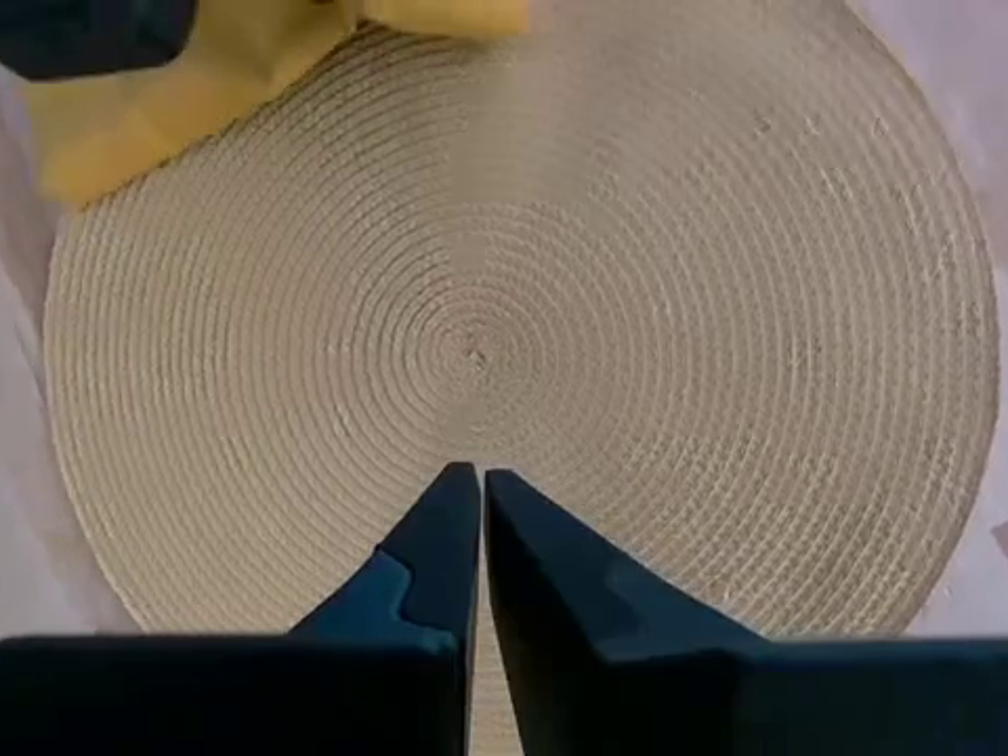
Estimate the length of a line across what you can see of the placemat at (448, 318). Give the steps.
Real size ≈ 37.4 cm
Edge pixels: (45, 318), (996, 318)
Size in the image = 996 − 45 = 951 px
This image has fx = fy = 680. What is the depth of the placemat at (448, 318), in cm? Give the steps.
Depth = focal length × real size / size in the image = 680 × 37.4 / 951 = 26.7 cm
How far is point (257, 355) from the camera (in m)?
0.28
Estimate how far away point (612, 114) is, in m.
0.26
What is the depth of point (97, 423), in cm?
29.7
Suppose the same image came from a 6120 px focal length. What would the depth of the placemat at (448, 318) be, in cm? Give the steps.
Depth = focal length × real size / size in the image = 6120 × 37.4 / 951 = 240.7 cm
